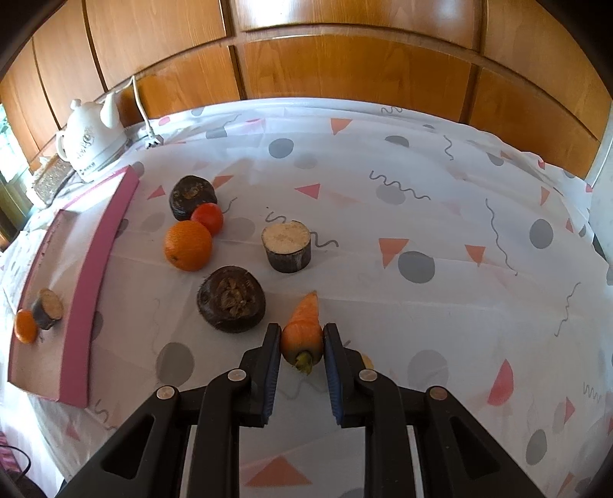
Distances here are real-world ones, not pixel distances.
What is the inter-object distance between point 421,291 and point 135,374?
0.699 feet

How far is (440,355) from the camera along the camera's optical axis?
0.125 m

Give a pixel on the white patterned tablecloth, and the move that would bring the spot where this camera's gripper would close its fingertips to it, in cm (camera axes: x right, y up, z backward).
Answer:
[421,214], offset (11.0, 8.5, -6.4)

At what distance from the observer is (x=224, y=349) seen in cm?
13.8

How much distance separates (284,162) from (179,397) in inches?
9.56

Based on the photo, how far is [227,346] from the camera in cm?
13.9

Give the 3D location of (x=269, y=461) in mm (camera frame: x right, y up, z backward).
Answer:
(-18, -107, -96)

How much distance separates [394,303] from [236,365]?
110 millimetres

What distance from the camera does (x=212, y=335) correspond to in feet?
0.471

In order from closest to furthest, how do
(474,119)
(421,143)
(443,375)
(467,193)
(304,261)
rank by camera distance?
(443,375), (304,261), (467,193), (421,143), (474,119)

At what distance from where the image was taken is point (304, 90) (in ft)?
1.007

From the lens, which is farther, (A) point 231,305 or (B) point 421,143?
(B) point 421,143

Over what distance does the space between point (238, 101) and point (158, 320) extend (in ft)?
1.233

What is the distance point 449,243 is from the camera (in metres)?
0.172

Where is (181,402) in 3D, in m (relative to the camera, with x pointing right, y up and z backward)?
(-0.041, -0.046, -0.063)

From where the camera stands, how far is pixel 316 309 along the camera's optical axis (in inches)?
5.09

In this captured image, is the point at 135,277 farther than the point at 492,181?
No

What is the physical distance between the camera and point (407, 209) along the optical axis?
0.198 m
